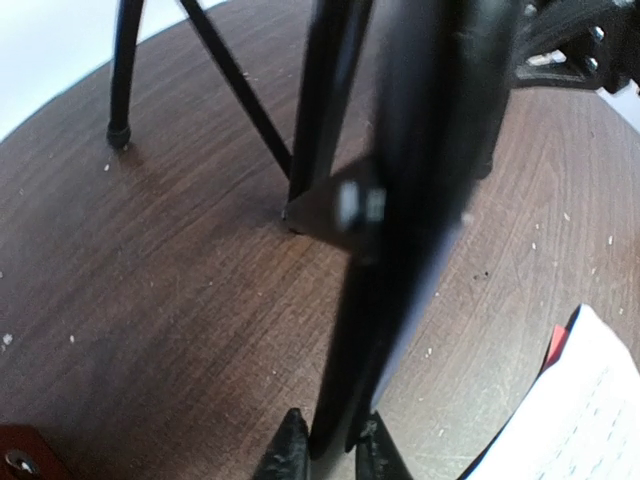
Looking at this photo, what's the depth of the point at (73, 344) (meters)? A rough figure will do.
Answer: Roughly 0.15 m from the viewpoint.
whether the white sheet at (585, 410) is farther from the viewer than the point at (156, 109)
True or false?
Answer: false
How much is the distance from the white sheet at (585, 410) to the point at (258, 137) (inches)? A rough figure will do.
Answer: 13 in
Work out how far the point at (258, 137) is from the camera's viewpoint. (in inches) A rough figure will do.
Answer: Roughly 9 in.
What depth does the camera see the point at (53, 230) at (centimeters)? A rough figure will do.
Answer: The camera is 18 cm from the point at (53, 230).
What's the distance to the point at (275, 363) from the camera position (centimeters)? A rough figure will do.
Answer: Looks like 17 cm.
